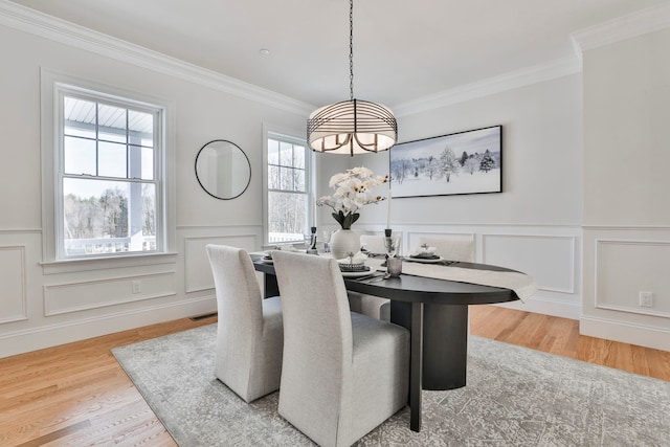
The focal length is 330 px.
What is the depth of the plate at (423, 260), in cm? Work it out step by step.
Edges: (404, 260), (442, 260)
Physical span ≈ 27.0 cm
Span in the image = 442 − 404 = 38 px
Distance from the camera = focal length × physical span ÷ span in the image = 330 × 27.0 ÷ 38 = 234.5 cm
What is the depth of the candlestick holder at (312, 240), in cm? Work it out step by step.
Edges: (312, 226), (312, 254)
Physical span ≈ 22.8 cm
Span in the image = 254 − 226 = 28 px
Distance from the camera = focal length × physical span ÷ span in the image = 330 × 22.8 ÷ 28 = 268.7 cm
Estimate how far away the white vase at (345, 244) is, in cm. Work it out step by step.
Edges: (328, 244), (360, 244)
Physical span ≈ 19.9 cm
Span in the image = 360 − 328 = 32 px
Distance from the camera = focal length × physical span ÷ span in the image = 330 × 19.9 ÷ 32 = 205.2 cm
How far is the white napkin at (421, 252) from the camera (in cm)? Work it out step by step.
Edges: (410, 254), (437, 255)
Physical span ≈ 20.0 cm
Span in the image = √((437 − 410)² + (255 − 254)²) = 27 px
Distance from the camera = focal length × physical span ÷ span in the image = 330 × 20.0 ÷ 27 = 244.4 cm
